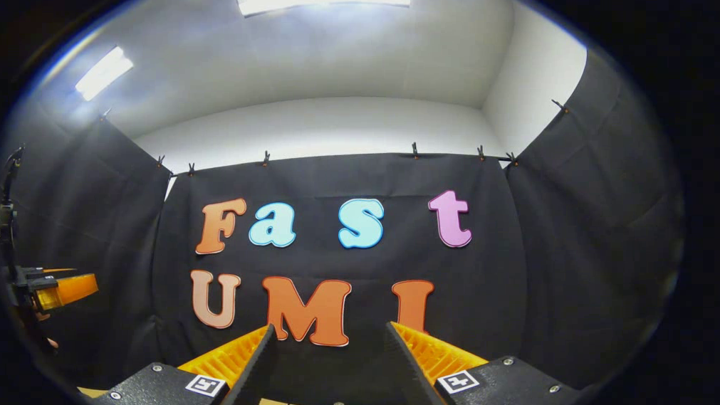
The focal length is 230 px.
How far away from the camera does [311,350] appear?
69.4 cm

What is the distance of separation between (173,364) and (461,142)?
9.464 ft

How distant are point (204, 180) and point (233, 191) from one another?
0.782ft

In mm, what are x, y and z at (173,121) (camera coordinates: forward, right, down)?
(2164, -2452, -1384)

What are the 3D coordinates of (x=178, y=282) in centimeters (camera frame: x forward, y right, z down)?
(75.9, -84.8, 41.2)

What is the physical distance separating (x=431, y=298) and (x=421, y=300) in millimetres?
37

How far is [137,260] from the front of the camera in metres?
0.66

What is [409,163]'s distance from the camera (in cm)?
102.3

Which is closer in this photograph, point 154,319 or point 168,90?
point 154,319

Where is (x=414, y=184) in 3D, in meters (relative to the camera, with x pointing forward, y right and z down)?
(0.971, 0.239, -0.090)

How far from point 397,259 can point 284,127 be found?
75.98 inches

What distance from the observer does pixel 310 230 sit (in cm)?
88.6

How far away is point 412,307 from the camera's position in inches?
29.52

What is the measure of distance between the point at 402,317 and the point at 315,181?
0.73 m

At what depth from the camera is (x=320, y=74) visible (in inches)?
79.19

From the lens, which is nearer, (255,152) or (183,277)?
(183,277)

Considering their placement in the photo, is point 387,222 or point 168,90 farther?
point 168,90

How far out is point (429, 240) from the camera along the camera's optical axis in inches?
33.71

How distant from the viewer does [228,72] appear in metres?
1.72

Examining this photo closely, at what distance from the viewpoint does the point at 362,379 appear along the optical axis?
0.64 meters

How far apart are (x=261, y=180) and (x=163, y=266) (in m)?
0.72
